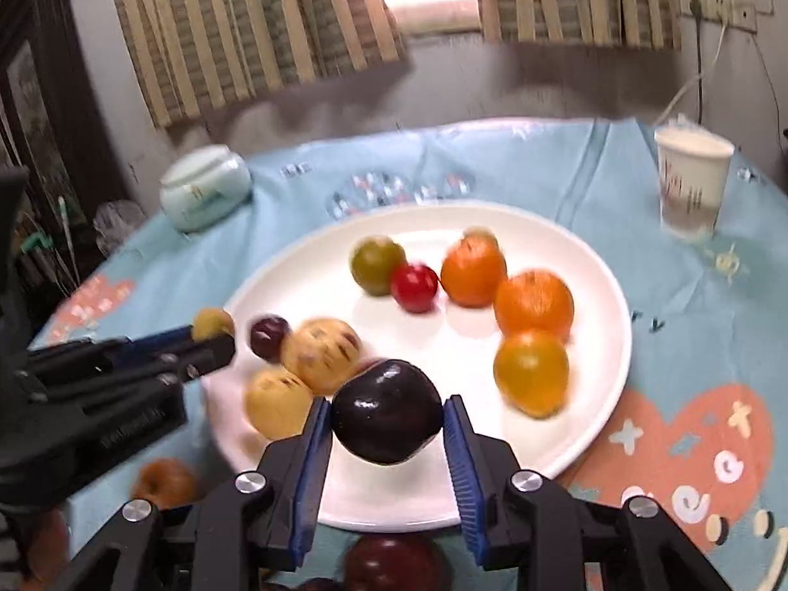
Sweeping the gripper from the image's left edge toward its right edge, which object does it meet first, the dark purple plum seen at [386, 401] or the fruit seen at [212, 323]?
the fruit

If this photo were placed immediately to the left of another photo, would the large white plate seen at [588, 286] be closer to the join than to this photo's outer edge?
yes

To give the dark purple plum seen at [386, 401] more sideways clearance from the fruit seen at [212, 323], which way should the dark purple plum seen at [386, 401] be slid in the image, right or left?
right

